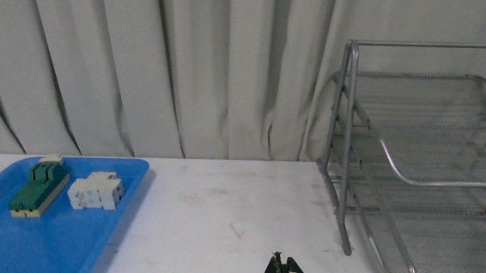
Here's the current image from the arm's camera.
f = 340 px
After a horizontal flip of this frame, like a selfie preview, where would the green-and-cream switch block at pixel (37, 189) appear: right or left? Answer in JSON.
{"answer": "right"}
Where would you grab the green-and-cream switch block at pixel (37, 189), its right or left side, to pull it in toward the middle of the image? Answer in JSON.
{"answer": "right"}
